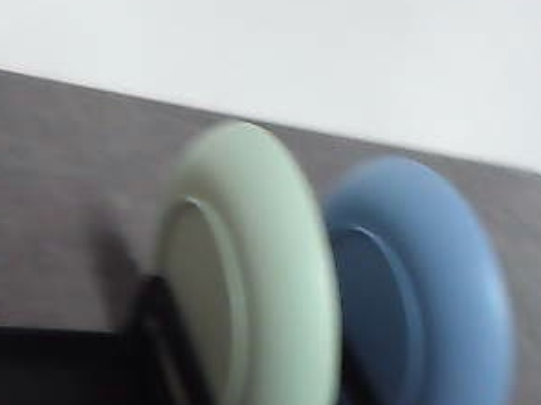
- the surface at (x=277, y=160) z-depth: 39.8 centimetres
- depth difference (the surface at (x=299, y=48) farther than the surface at (x=189, y=160)): 41.1 centimetres
- d(the surface at (x=351, y=218), the surface at (x=277, y=160)): 11.8 centimetres
- depth of the surface at (x=351, y=218): 50.3 centimetres
- depth of the surface at (x=65, y=328): 52.8 centimetres
- the surface at (x=19, y=345) vs the surface at (x=274, y=310) depth delta: 11.2 centimetres
- est. distance the surface at (x=299, y=48) to the surface at (x=189, y=160): 43.7 centimetres
